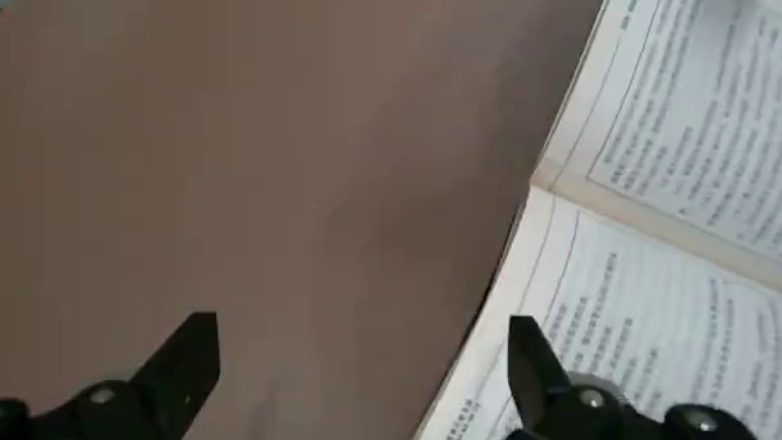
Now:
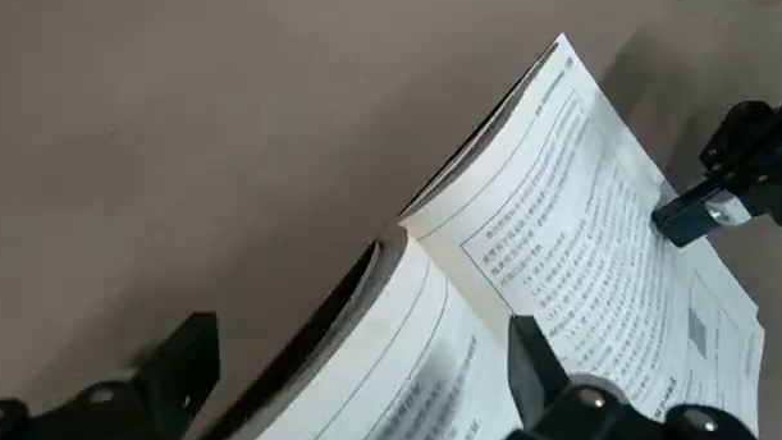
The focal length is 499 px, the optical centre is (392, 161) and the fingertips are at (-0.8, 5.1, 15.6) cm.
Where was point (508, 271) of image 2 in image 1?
[641, 181]
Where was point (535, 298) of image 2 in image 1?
[678, 196]
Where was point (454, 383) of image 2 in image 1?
[597, 295]
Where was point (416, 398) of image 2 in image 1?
[564, 314]
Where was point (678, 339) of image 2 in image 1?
out of view
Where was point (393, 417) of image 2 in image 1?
[549, 332]
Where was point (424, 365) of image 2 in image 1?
[564, 289]
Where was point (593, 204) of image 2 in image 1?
[726, 77]
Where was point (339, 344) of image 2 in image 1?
[490, 296]
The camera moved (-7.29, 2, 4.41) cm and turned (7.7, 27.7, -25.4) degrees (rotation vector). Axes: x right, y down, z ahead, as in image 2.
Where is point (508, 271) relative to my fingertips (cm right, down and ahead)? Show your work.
In image 1: (641, 181)
Lens distortion: small
Corrected for the turn = (641, 181) rotated by (-7.7, -27.7, 25.4) degrees = (347, 290)
Shift in x = 347 − 508 = -161 px
Pixels from centre = 347 − 392 = -45 px
Depth = (focal length × move right − pixels from centre × move ahead) ÷ shift = (499 × (-7.29) − (-45) × 4.41) ÷ (-161) = (-3637.71 − (-198.45)) ÷ (-161) = -3439.26 ÷ (-161) = 21.4 cm
Right of the camera = (x − centre x) × depth ÷ focal length = (508 − 392) × 21.4 ÷ 499 = 5.0 cm
Down from the camera = (y − centre y) × depth ÷ focal length = (271 − 161) × 21.4 ÷ 499 = 4.7 cm
Offset = (right, down, depth) − fingertips = (5.0, 4.7, 21.4) − (-0.8, 5.1, 15.6) = (5.8, -0.4, 5.8) cm
If I closed now, would that point be between the fingertips? no
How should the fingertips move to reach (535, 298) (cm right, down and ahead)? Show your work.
In image 1: (678, 196)
Lens distortion: small
Corrected for the turn = (678, 196) rotated by (-7.7, -27.7, 25.4) degrees = (370, 314)
Shift in x = 370 − 535 = -165 px
Pixels from centre = 370 − 392 = -22 px
Depth = (focal length × move right − pixels from centre × move ahead) ÷ shift = (499 × (-7.29) − (-22) × 4.41) ÷ (-165) = (-3637.71 − (-97.02)) ÷ (-165) = -3540.69 ÷ (-165) = 21.5 cm
Right of the camera = (x − centre x) × depth ÷ focal length = (535 − 392) × 21.5 ÷ 499 = 6.2 cm
Down from the camera = (y − centre y) × depth ÷ focal length = (298 − 161) × 21.5 ÷ 499 = 5.9 cm
Offset = (right, down, depth) − fingertips = (6.2, 5.9, 21.5) − (-0.8, 5.1, 15.6) = (7.0, 0.8, 5.9) cm
If I closed now, would that point be between the fingertips? no
